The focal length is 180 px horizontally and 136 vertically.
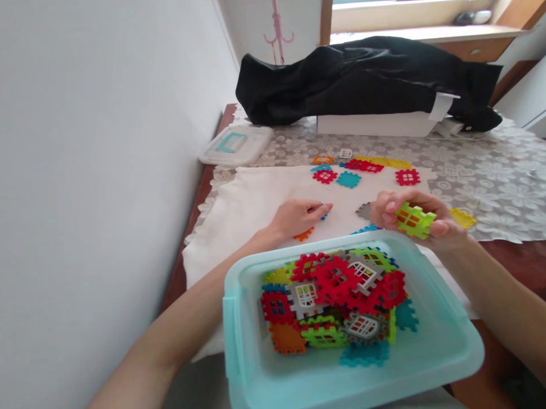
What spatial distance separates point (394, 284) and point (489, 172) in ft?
1.645

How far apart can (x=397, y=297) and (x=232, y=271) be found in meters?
0.215

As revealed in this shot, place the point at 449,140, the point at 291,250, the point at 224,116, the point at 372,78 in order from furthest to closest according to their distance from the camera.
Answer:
the point at 224,116 > the point at 449,140 > the point at 372,78 > the point at 291,250

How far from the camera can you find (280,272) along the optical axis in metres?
0.299

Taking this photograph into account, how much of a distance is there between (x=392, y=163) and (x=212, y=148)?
53.8 cm

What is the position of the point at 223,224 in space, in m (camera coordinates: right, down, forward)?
(-0.103, 0.056, 0.406)

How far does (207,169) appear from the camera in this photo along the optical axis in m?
0.561

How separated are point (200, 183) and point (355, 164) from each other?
421 millimetres

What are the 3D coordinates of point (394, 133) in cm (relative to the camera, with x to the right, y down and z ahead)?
(38.6, -30.1, 51.4)

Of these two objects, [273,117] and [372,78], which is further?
[273,117]

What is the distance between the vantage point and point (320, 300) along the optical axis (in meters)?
0.224

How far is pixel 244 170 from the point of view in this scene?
47.8 centimetres

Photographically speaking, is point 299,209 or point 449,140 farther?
point 449,140

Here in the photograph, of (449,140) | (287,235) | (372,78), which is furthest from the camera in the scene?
(449,140)

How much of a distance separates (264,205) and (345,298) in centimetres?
27.6

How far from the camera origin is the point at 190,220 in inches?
17.93

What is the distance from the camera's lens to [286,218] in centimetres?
33.0

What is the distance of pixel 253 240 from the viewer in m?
0.332

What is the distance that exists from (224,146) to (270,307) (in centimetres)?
56.7

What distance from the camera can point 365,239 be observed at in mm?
219

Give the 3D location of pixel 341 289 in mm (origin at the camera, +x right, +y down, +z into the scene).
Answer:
(83, 136, 210)

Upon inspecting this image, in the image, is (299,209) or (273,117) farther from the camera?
(273,117)

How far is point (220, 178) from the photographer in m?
0.517
